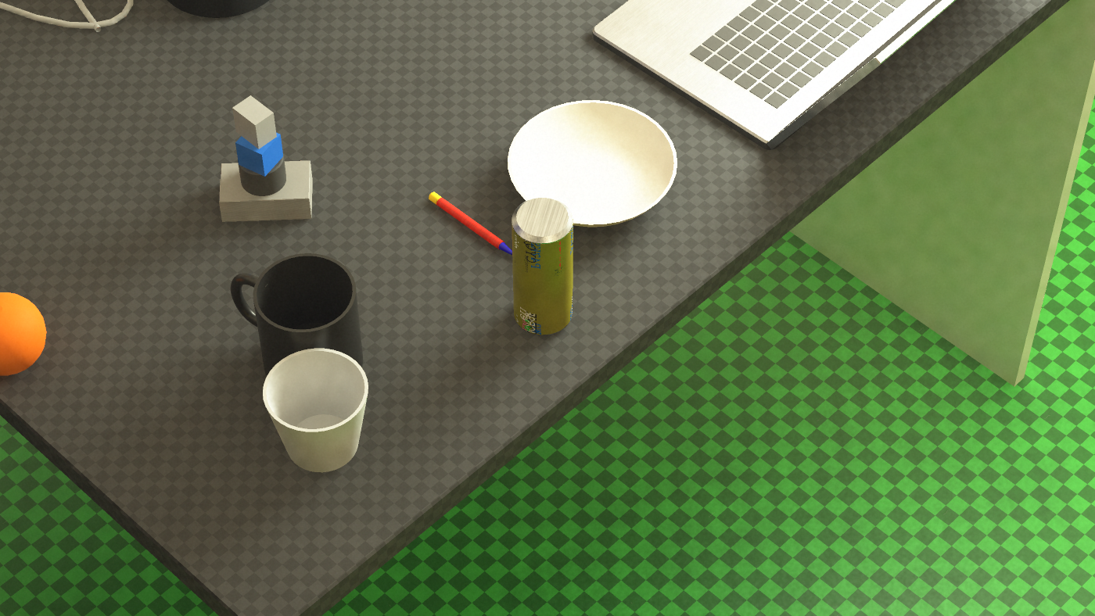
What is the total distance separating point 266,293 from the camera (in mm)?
2059

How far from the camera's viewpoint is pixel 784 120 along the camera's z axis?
2273 millimetres

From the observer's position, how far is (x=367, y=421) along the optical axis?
6.761 ft

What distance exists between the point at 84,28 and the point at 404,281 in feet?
1.55

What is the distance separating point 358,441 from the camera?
2.03 m

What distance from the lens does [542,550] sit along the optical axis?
9.366ft

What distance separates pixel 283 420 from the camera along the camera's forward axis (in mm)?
2029

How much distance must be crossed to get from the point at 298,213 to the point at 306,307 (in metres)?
0.13

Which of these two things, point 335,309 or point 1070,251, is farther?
point 1070,251

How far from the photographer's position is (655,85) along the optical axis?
232.1 centimetres

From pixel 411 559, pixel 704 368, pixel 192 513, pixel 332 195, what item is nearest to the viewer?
pixel 192 513

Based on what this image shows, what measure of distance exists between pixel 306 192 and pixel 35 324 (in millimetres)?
285

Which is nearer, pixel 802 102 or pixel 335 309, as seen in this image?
pixel 335 309

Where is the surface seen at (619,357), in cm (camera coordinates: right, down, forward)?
(6.4, 4.4, 211.5)

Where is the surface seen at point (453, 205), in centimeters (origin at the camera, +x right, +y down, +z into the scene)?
(-8.8, -9.5, 221.0)

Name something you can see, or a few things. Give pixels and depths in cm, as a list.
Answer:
- mug (301,306): 210.6 cm
- bowl (594,161): 225.1 cm

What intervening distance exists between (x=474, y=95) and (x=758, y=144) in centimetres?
28.2

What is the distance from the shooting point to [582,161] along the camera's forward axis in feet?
7.38
